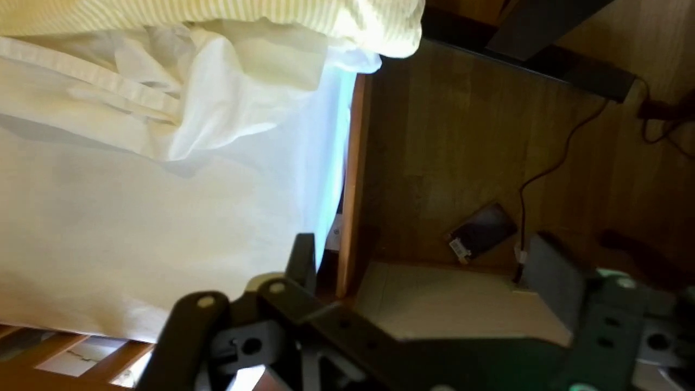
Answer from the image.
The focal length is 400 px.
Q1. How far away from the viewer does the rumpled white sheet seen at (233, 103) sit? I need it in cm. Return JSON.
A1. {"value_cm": 40.3}

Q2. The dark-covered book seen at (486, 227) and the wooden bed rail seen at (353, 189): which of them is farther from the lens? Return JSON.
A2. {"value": "dark-covered book"}

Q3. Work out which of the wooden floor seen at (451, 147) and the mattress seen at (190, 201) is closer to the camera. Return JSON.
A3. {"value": "mattress"}

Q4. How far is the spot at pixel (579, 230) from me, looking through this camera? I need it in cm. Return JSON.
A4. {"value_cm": 114.5}

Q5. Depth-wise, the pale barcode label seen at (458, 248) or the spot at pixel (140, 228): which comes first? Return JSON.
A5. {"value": "spot at pixel (140, 228)"}

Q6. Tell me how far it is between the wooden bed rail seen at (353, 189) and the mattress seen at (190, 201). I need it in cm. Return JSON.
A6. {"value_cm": 29.0}

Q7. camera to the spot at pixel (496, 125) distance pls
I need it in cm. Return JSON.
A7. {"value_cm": 113.9}

